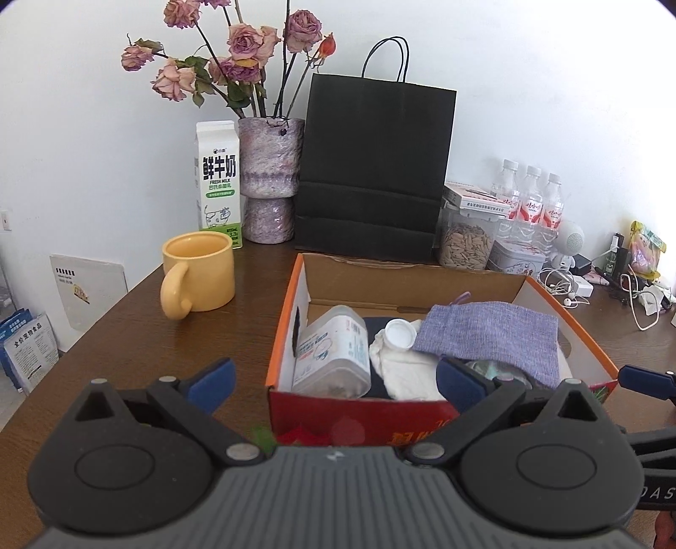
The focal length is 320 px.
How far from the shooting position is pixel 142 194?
26.85 inches

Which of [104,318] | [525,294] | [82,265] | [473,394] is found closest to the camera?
[473,394]

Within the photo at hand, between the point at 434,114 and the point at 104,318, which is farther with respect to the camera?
the point at 434,114

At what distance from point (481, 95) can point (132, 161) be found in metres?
0.837

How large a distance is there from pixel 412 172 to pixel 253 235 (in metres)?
0.319

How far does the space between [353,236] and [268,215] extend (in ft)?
0.535

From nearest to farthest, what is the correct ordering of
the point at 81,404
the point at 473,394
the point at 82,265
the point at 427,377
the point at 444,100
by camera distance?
the point at 81,404, the point at 473,394, the point at 427,377, the point at 444,100, the point at 82,265

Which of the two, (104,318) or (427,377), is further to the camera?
(104,318)

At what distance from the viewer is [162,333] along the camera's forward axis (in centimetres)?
32.7

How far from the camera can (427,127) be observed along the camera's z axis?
46.8cm

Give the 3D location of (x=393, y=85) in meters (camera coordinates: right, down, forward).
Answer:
(0.097, -0.333, 0.452)

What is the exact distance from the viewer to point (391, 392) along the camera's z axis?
0.748 feet

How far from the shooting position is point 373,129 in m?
0.486

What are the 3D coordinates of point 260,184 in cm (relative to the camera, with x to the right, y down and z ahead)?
(-13.3, -17.2, 52.7)

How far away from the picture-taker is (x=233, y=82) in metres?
0.449

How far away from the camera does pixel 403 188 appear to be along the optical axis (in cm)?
52.1

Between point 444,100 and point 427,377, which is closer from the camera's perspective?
point 427,377

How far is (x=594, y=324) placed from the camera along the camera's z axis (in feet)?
1.392

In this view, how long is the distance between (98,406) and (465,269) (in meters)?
0.409

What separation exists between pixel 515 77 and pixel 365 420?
2.319 ft

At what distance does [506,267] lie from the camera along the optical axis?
0.539 meters

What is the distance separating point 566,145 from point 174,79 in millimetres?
792

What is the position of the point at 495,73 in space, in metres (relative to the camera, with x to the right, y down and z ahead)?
(0.334, -0.438, 0.493)
